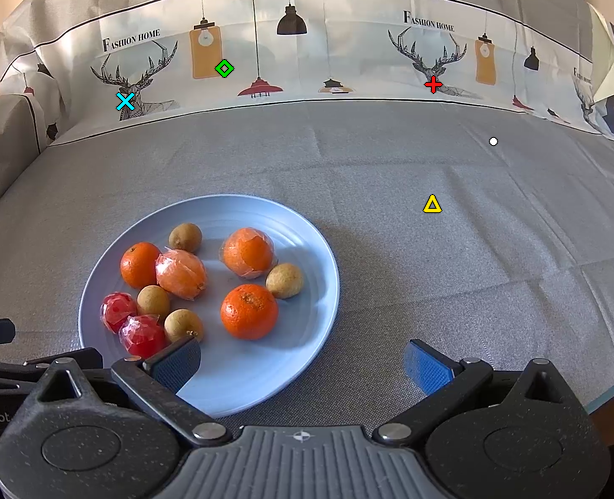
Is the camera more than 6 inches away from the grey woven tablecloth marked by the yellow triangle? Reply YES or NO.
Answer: YES
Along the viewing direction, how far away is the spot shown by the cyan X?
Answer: 19.5 inches
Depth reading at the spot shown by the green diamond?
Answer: 20.5 inches
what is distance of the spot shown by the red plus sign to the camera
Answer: 21.9 inches
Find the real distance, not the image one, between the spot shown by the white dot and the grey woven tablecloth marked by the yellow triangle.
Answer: 9.5 inches
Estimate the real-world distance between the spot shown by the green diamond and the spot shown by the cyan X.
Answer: 8.1 inches
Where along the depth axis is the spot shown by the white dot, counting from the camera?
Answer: 16.8 inches
